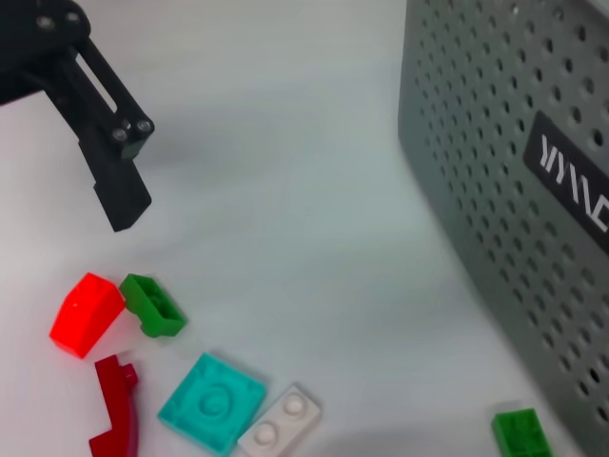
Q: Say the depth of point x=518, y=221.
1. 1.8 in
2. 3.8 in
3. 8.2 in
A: 3
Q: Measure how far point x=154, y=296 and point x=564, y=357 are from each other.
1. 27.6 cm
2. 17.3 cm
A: 2
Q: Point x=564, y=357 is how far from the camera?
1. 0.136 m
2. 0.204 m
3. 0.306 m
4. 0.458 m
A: 2
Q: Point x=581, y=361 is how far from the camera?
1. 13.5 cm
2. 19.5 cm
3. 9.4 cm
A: 2
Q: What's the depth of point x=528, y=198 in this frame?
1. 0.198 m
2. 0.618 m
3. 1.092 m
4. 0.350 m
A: 1
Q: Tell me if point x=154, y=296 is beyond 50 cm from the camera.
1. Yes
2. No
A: 2
